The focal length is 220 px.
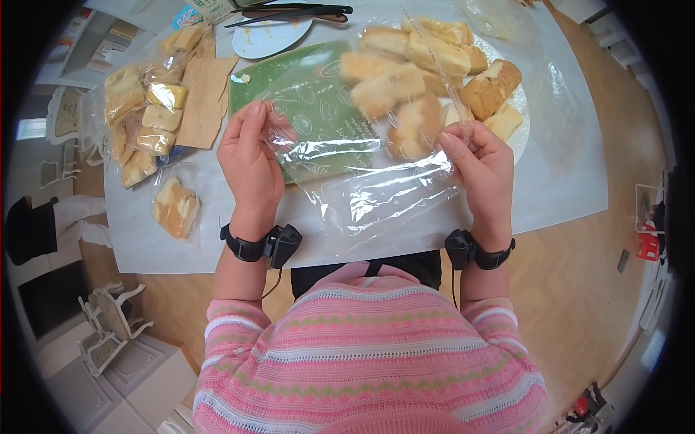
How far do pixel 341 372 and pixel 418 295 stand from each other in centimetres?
12.7

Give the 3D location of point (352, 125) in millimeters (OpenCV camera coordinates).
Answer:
(7, -96, 206)

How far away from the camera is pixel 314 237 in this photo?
1.189ft

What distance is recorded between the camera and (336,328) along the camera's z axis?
0.690 feet

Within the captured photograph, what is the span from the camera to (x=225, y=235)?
25.6 centimetres

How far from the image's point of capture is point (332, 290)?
0.261m

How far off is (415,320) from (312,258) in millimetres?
209

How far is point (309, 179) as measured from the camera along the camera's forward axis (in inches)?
9.18

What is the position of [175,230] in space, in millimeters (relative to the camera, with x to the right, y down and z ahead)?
(-350, 16, 362)

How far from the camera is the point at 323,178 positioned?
23.5 centimetres

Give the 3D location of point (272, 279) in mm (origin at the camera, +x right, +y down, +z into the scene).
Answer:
(-399, 313, 1147)

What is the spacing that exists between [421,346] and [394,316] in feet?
0.157

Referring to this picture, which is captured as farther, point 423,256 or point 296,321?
point 423,256

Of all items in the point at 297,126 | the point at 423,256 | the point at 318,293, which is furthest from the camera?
the point at 423,256

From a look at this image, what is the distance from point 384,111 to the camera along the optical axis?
0.859ft

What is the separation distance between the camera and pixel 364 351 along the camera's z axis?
18.5 cm

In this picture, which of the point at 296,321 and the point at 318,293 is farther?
the point at 318,293

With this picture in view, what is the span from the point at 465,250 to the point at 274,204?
0.810 ft

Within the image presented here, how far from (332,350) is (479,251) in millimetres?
224

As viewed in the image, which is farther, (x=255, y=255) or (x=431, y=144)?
(x=255, y=255)

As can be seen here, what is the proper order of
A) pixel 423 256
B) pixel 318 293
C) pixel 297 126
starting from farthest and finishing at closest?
pixel 423 256 → pixel 318 293 → pixel 297 126

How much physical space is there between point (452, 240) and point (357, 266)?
0.220m

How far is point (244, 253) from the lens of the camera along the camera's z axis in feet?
0.856
